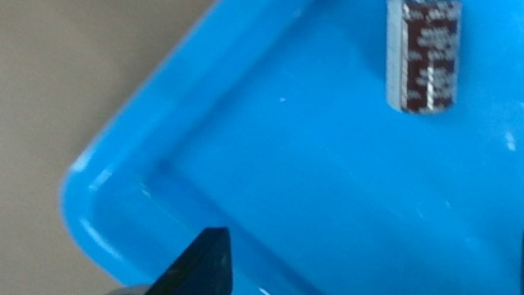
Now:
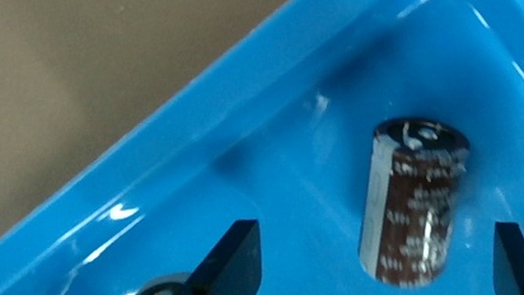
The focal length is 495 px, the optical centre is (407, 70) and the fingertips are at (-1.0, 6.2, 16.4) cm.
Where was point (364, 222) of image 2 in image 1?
[386, 68]
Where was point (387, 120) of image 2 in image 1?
out of view
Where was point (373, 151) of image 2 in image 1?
[387, 10]
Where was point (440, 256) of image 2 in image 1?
[449, 87]
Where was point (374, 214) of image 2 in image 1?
[394, 58]
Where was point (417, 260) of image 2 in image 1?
[430, 88]
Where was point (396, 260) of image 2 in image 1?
[414, 90]
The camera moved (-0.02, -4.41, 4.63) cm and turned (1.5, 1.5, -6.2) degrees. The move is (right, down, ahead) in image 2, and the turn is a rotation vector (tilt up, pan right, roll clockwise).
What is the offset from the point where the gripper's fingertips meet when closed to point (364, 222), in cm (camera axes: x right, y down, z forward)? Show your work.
Same point in image 1: (386, 68)
Lens distortion: small
Without the rotation = (386, 68) rotated by (-1.5, -1.5, 6.2) degrees = (373, 78)
Shift in y = 78 - 222 = -144 px
Pixels from centre = 78 - 70 = 8 px
Depth = (focal length × move down - pixels from centre × move ahead) / shift = (495 × (-4.41) - 8 × 4.63) / (-144) = (-2182.95 - 37.04) / (-144) = -2219.99 / (-144) = 15.4 cm
Right of the camera = (x - centre x) × depth / focal length = (364 - 407) × 15.4 / 495 = -1.3 cm
Down from the camera = (y - centre y) × depth / focal length = (222 - 70) × 15.4 / 495 = 4.7 cm
Offset = (right, down, depth) - fingertips = (-1.3, 4.7, 15.4) - (-1.0, 6.2, 16.4) = (-0.3, -1.5, -1.0) cm
Between the fingers? maybe
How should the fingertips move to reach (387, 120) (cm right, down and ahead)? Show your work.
Same point in image 1: out of view, so can't triangulate
Depth ≈ 16.0 cm
Right of the camera = (x - centre x) × depth / focal length = (387 - 407) × 16.0 / 495 = -0.6 cm
Down from the camera = (y - centre y) × depth / focal length = (120 - 70) × 16.0 / 495 = 1.6 cm
Offset = (right, down, depth) - fingertips = (-0.6, 1.6, 16.0) - (-1.0, 6.2, 16.4) = (0.4, -4.6, -0.4) cm
Between the fingers? no
